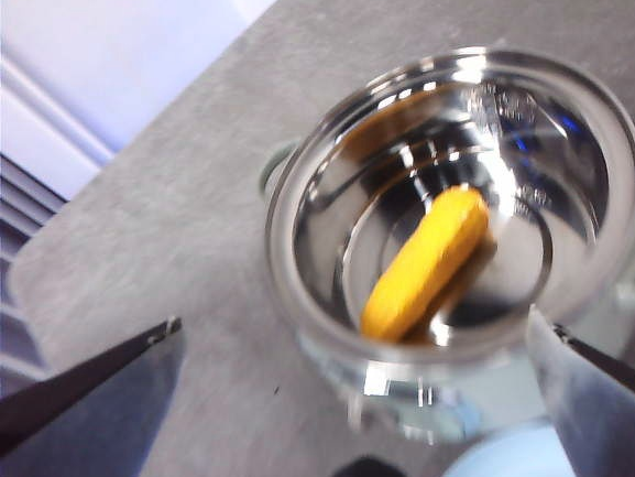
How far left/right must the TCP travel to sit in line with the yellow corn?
right: 0.047 meters

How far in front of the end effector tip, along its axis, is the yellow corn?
0.193 meters

